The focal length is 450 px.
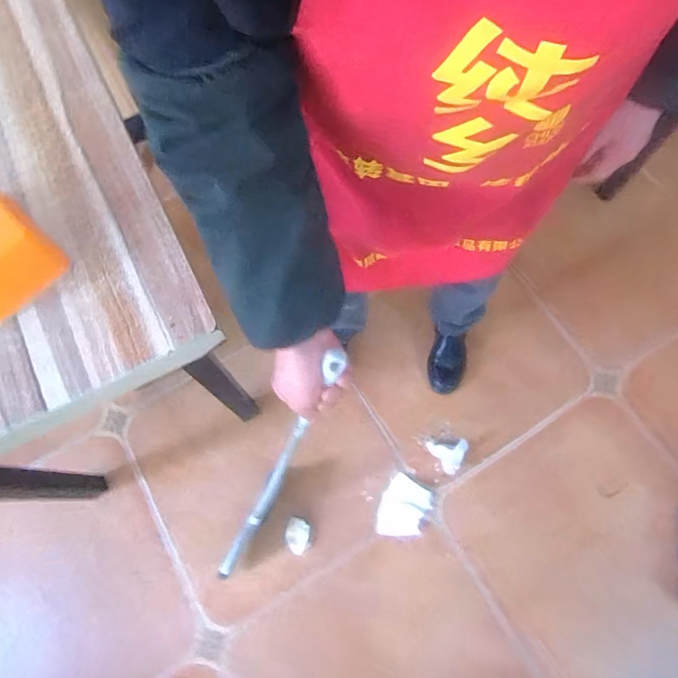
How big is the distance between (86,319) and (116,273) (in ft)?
0.214

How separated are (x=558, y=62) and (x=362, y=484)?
3.548 ft

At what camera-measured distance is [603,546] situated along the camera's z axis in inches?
44.34

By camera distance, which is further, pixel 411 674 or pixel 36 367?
pixel 411 674

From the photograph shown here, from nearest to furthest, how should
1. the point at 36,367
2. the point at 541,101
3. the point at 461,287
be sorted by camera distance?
the point at 541,101, the point at 36,367, the point at 461,287

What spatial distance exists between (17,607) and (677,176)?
241.8 centimetres

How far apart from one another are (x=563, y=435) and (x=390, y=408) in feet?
1.691

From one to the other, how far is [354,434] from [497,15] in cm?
109.0

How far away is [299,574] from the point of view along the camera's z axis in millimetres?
1105

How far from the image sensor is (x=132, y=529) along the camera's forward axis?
1.161 m

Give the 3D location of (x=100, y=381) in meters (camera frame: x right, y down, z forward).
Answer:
(-0.266, 0.047, 0.495)

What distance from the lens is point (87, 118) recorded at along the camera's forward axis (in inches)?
24.88

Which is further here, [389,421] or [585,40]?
[389,421]

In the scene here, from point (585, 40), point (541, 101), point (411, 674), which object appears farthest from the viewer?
point (411, 674)

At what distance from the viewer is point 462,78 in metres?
0.238

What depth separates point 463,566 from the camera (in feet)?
3.647

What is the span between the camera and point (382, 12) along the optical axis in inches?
8.46

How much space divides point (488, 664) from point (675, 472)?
715mm

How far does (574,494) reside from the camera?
3.926 feet

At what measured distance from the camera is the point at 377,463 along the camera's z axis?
117.8 cm

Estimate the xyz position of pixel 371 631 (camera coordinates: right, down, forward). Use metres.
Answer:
(0.078, 0.701, 1.066)

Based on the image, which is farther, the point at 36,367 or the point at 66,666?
the point at 66,666

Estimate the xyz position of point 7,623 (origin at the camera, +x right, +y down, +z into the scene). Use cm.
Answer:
(-80.2, 68.8, 107.7)
